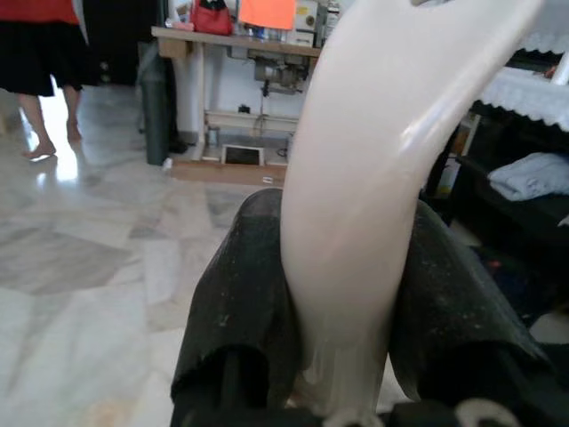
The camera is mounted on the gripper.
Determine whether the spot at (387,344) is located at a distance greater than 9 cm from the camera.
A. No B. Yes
A. No
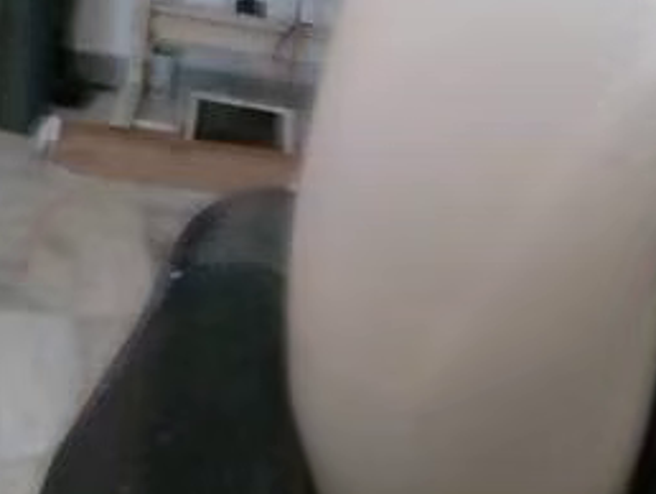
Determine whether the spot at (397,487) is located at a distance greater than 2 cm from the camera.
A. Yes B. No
A. Yes
